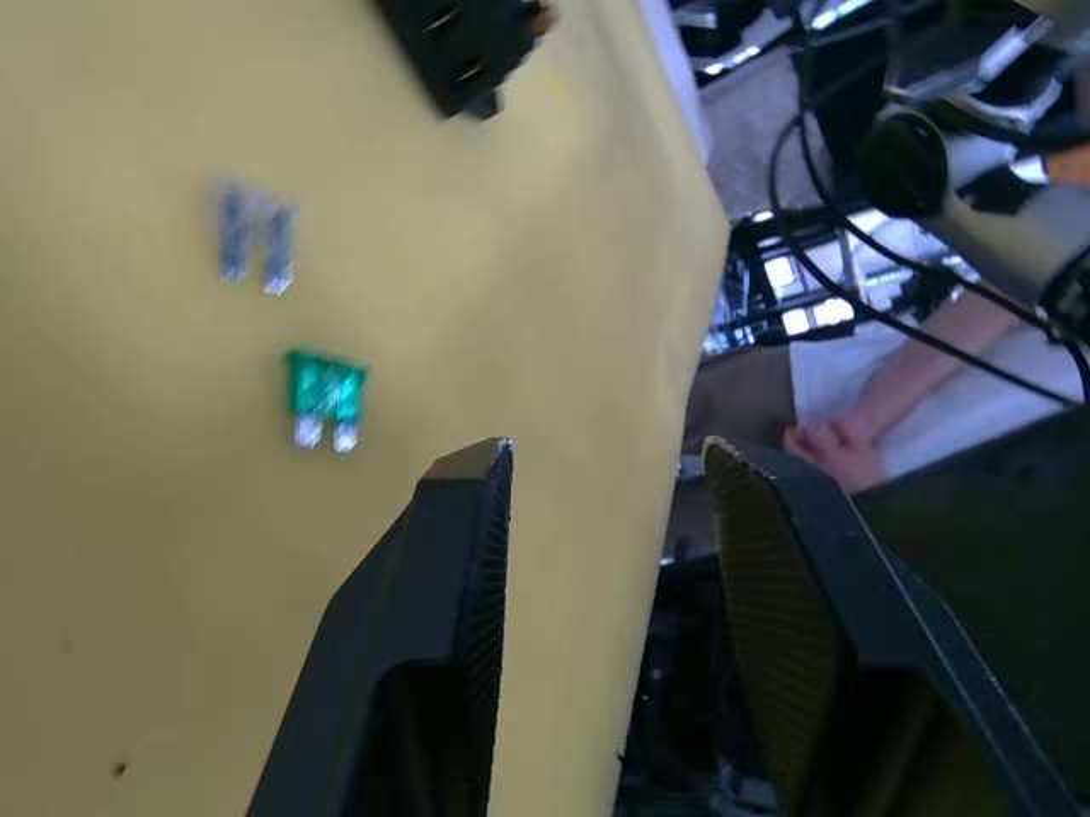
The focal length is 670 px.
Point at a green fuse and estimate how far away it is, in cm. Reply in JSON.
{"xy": [326, 394], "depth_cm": 14.3}
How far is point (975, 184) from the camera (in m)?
0.395
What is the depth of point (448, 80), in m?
0.209
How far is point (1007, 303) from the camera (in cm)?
42.0
